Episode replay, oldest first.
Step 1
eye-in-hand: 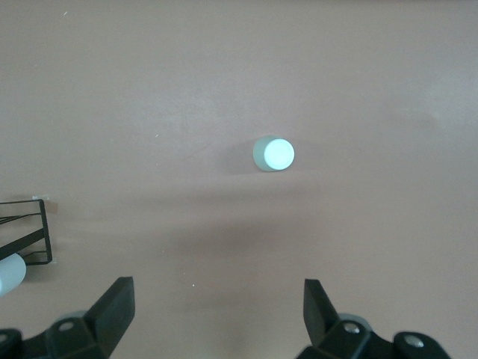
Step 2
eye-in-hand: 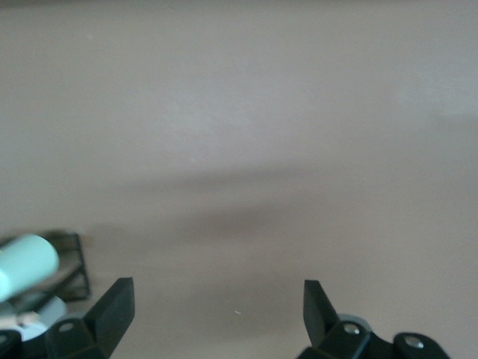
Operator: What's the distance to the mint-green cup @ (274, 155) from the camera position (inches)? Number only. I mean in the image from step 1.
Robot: 20.7
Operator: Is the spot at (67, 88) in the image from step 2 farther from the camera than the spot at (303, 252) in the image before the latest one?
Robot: no
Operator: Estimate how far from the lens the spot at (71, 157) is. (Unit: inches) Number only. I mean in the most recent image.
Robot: 20.8
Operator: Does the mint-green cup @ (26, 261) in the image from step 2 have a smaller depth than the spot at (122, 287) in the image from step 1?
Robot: no
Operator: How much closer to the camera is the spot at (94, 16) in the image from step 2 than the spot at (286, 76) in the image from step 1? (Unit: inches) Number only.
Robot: 3.7
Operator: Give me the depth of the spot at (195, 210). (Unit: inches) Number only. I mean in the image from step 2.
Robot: 22.1
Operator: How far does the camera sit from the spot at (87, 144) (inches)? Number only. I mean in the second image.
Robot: 20.8
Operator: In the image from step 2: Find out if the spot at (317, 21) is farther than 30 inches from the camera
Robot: no
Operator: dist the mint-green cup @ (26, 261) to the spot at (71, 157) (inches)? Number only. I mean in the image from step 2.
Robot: 7.6
